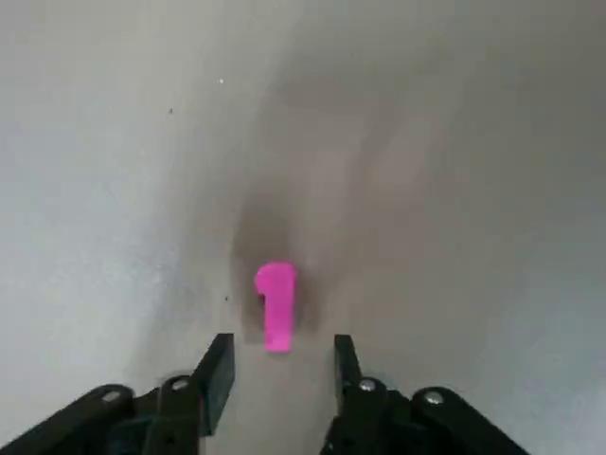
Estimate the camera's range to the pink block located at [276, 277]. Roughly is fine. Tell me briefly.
It's roughly 16 centimetres from the lens.
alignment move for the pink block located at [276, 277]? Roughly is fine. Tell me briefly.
0 centimetres left and 3 centimetres up to line up with the pink block located at [276, 277].
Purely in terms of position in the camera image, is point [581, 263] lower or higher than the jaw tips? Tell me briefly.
In the camera image, point [581, 263] appears higher than the jaw tips.
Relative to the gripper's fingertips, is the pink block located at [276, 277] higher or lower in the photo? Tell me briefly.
The pink block located at [276, 277] is higher in the photo.
